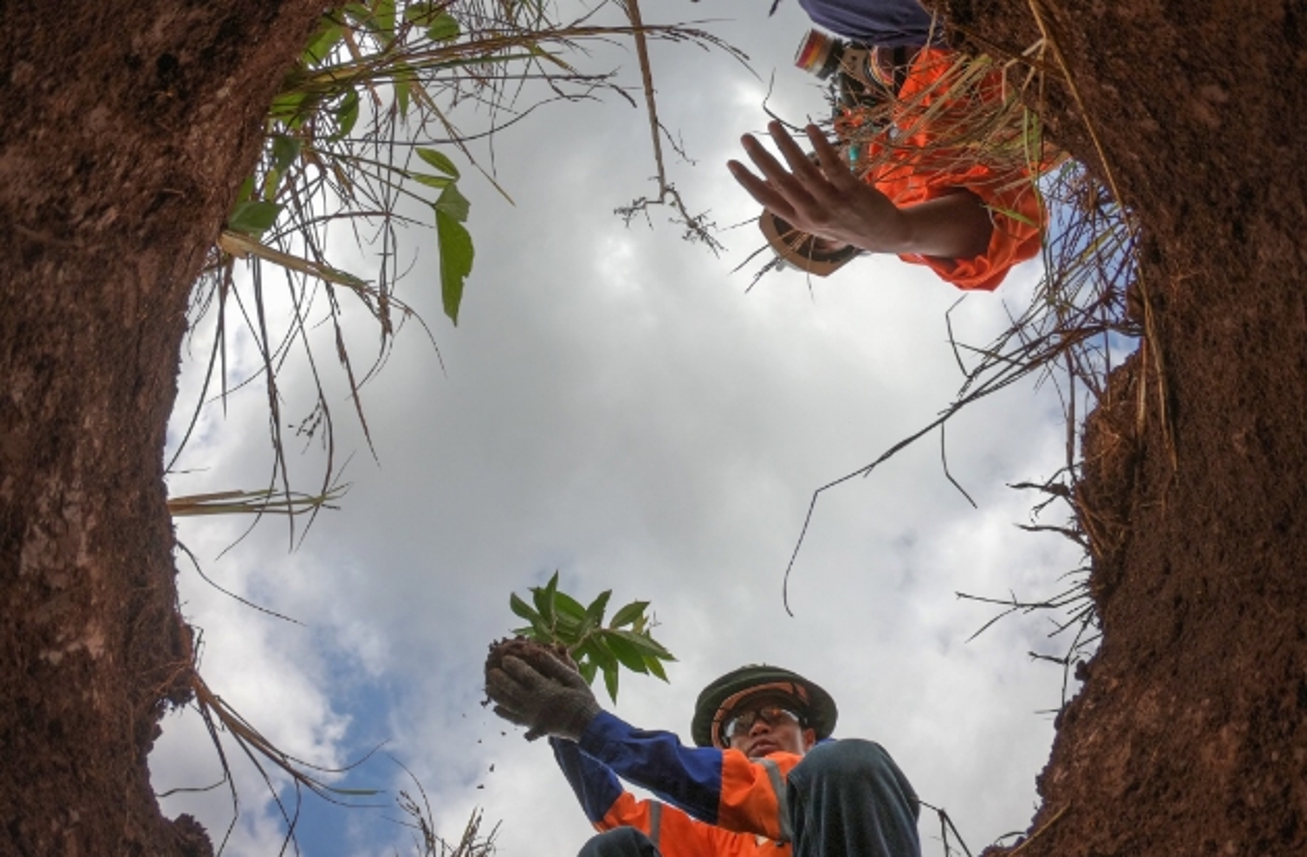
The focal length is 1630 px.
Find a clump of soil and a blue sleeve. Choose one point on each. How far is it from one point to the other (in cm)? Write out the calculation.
Clump of soil: at (523, 652), depth ≈ 241.2 cm
Blue sleeve: at (658, 764), depth ≈ 223.1 cm
Offset in the image plane ≈ 23.7 cm
Depth offset = 241.2 - 223.1 = 18.1 cm
Total distance = √(offset in the image plane² + depth offset²) = √(23.7² + 18.1²) = 29.8 cm
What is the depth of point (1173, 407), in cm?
159.6
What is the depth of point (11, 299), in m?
1.421
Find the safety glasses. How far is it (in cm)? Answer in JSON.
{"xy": [754, 716], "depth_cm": 296.3}
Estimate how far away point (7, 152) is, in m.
1.420
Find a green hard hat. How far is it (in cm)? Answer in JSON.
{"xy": [760, 685], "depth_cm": 300.8}
